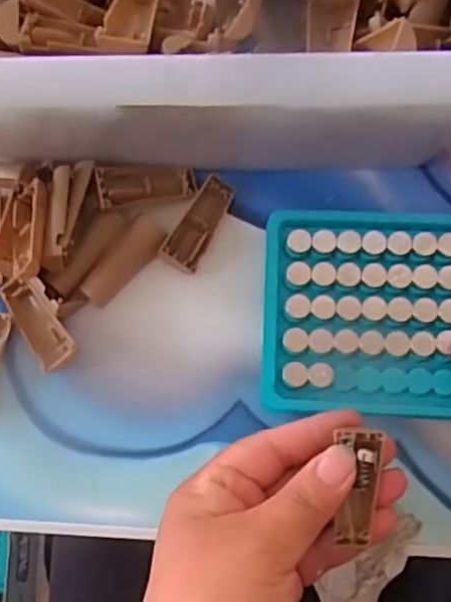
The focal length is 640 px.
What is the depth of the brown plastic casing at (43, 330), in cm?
31.7
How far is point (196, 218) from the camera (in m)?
0.314
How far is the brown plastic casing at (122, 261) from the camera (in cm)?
32.0
